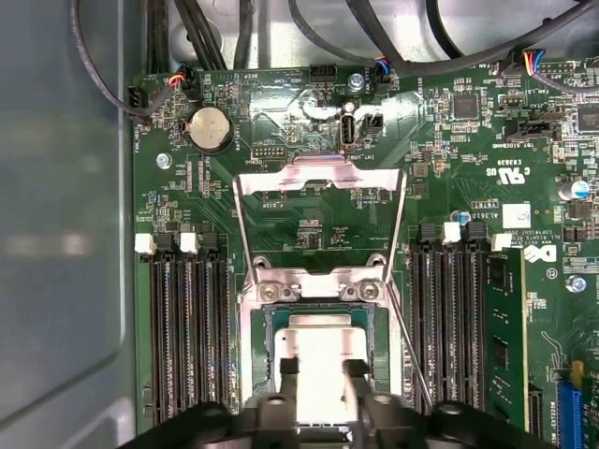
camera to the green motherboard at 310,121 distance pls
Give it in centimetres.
17.9 cm
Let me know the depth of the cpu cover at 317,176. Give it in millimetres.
173 mm
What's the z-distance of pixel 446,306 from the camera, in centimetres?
17.2 cm
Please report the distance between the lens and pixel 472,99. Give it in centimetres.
17.6 cm
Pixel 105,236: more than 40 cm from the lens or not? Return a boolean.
False
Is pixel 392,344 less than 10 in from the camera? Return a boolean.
True
